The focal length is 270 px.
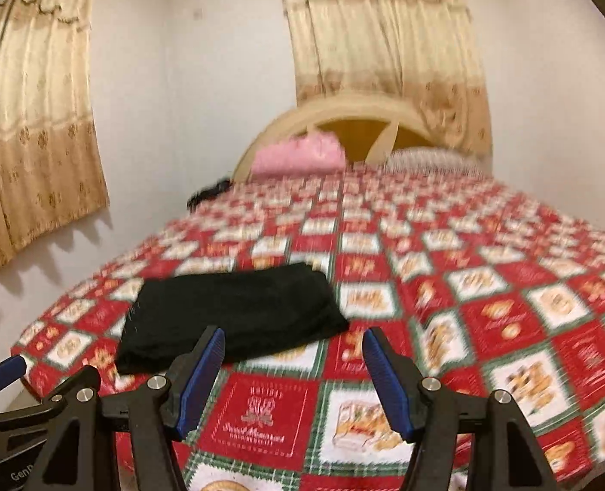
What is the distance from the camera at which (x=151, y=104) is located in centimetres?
162.5

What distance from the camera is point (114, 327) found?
33.2cm

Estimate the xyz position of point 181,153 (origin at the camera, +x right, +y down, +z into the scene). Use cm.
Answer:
(-103.8, -81.8, 203.7)

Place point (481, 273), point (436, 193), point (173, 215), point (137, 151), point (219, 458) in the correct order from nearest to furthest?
point (219, 458) < point (481, 273) < point (436, 193) < point (137, 151) < point (173, 215)

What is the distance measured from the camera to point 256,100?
5.933 ft

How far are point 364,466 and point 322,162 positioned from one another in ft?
4.882

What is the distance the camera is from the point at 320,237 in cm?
56.5

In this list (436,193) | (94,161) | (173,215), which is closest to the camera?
(436,193)

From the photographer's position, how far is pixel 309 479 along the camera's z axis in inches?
5.42

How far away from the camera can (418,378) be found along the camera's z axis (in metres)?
0.075

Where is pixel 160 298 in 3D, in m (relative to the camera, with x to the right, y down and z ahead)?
(-0.200, 0.072, 0.330)

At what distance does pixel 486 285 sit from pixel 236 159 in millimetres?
2001

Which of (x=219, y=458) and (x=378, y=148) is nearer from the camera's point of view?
(x=219, y=458)

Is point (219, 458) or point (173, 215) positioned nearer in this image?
point (219, 458)

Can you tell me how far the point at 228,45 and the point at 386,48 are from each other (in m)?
1.239

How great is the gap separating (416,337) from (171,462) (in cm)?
28.2

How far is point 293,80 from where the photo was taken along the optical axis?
1.714 meters

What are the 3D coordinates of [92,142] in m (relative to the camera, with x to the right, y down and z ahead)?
(-1.193, -0.622, 1.076)

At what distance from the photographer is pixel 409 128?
5.357ft

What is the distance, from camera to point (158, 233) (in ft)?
2.664

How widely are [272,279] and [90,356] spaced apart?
302mm

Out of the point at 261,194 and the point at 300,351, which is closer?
the point at 300,351

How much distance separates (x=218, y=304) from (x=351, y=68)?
6.341ft
